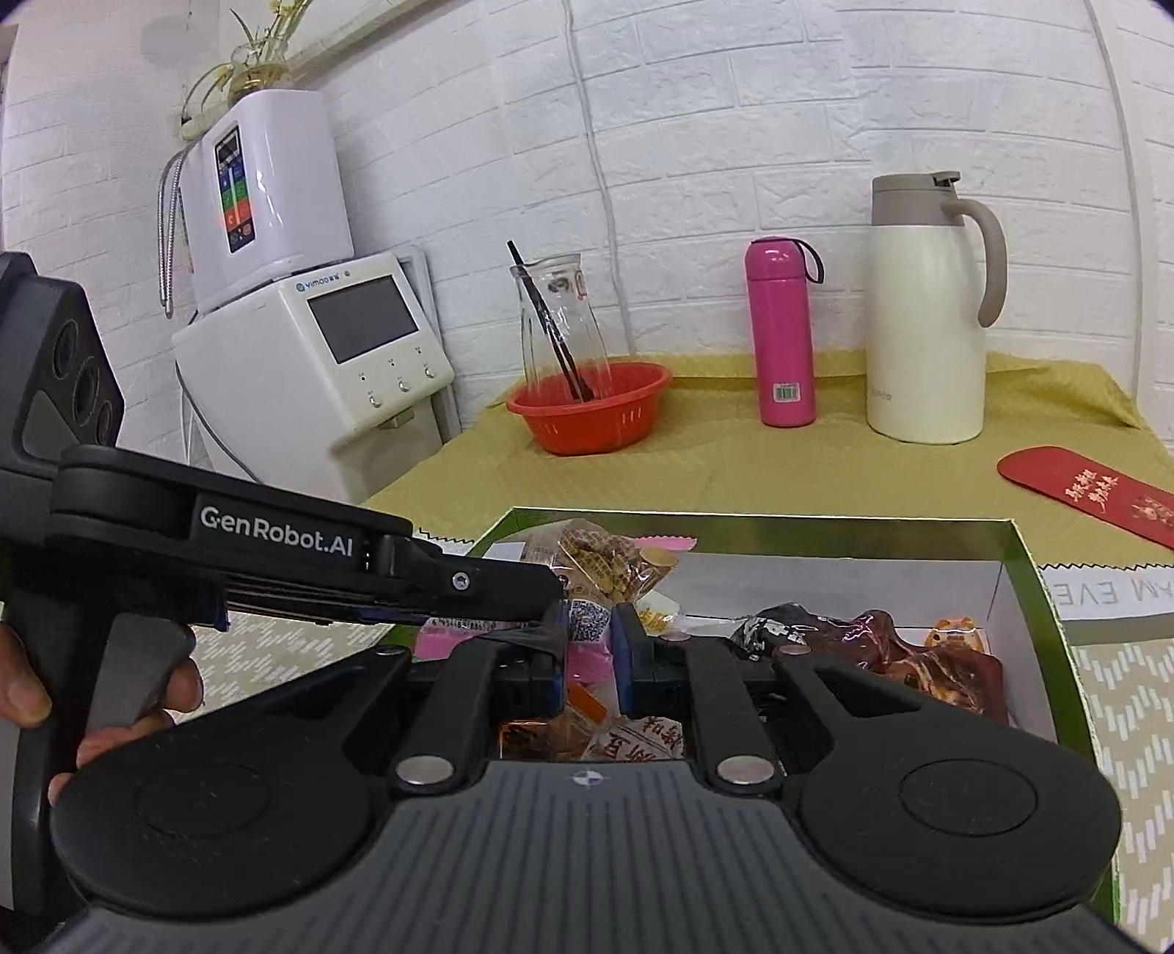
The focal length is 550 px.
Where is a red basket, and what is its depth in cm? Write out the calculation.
Position in the image: (613, 422)
Edge pixels: (530, 428), (659, 394)
Span in the image = sqrt((659 - 530)**2 + (428 - 394)**2) = 133 px
Real span ~ 14.2 cm
Depth = focal length * real span / span in the image = 550 * 14.2 / 133 = 58.7 cm
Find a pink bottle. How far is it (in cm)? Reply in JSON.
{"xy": [776, 263], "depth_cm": 49.8}
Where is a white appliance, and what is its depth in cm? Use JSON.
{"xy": [312, 379], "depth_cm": 60.3}
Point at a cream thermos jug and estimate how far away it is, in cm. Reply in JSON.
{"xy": [931, 310], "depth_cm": 41.2}
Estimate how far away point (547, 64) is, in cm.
54.8
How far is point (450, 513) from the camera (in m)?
0.503
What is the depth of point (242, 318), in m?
0.615
